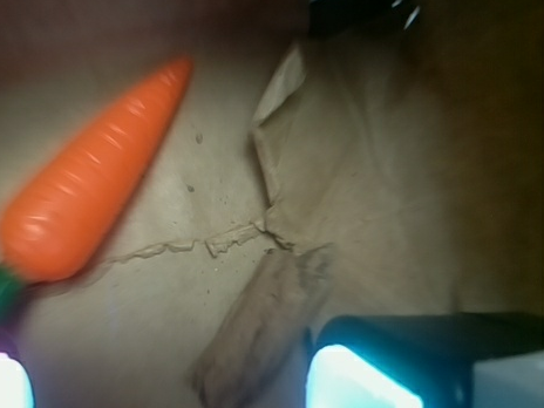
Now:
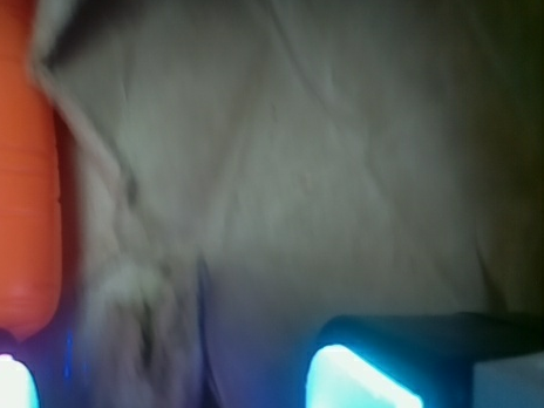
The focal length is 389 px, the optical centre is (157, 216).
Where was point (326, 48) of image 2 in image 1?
[390, 147]
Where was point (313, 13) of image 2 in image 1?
[388, 126]
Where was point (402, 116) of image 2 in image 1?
[423, 194]
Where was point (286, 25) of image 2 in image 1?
[372, 128]
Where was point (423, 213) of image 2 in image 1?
[423, 251]
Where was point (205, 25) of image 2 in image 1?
[329, 117]
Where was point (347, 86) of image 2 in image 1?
[397, 170]
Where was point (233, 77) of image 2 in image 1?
[338, 150]
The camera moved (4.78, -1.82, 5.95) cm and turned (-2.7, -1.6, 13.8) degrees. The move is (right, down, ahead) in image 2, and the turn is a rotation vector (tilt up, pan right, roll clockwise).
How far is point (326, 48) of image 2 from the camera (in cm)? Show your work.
Match in image 1: (390, 147)
Lens distortion: too large to triangulate
Estimated depth ≈ 8.3 cm
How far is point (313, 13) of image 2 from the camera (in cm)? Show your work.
Match in image 1: (388, 126)
Lens distortion: too large to triangulate
Estimated depth ≈ 8.2 cm
